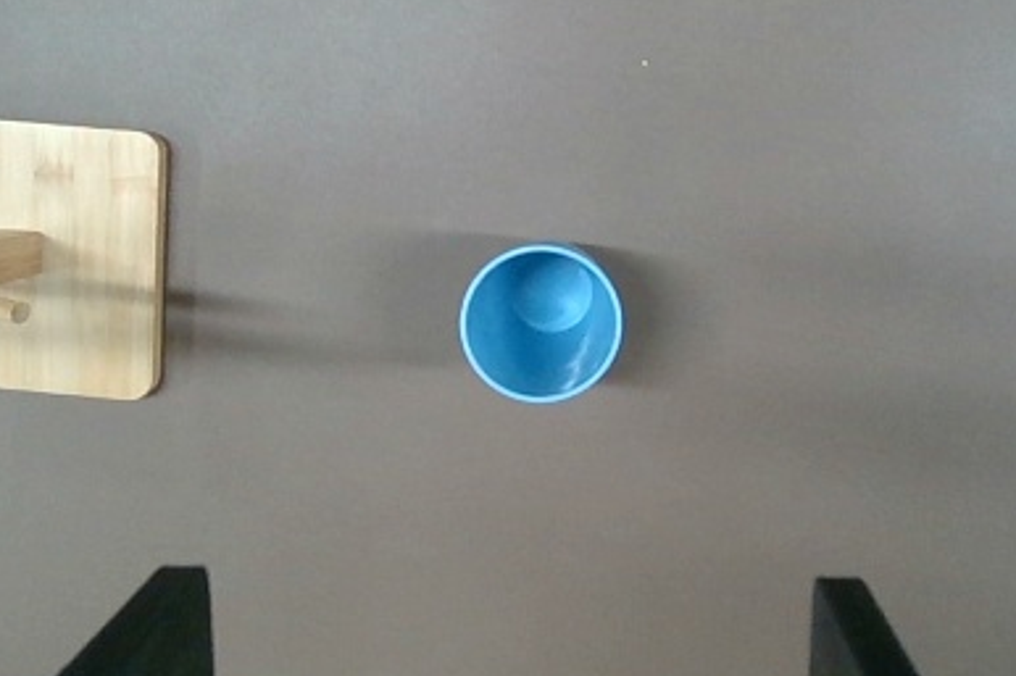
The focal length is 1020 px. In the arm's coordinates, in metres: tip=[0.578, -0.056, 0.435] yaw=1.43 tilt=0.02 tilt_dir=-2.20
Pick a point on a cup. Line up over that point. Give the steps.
Cup: at (543, 309)
Spot straight below the gripper: (575, 297)
Gap right in the picture ≈ -0.018 m
Gap up in the picture ≈ -0.007 m
Picture right, in the arm's axes = (cos(yaw), sin(yaw)) = (cos(1.43), sin(1.43)) = (0.140, 0.990)
Picture up, in the arm's axes = (-sin(yaw), cos(yaw)) = (-0.990, 0.140)
Move = gap right × picture right + gap up × picture up = -0.018 × (0.140, 0.990) + (-0.007) × (-0.990, 0.140) = (0.004, -0.019) m
Goal = tip + move = (0.578, -0.056) + (0.004, -0.019) = (0.582, -0.075) m
Distance to move = √(0.004² + (-0.019)²) = 0.019 m
Lined up to begin with (within 0.02 m)? 0.019 < 0.02, so yes
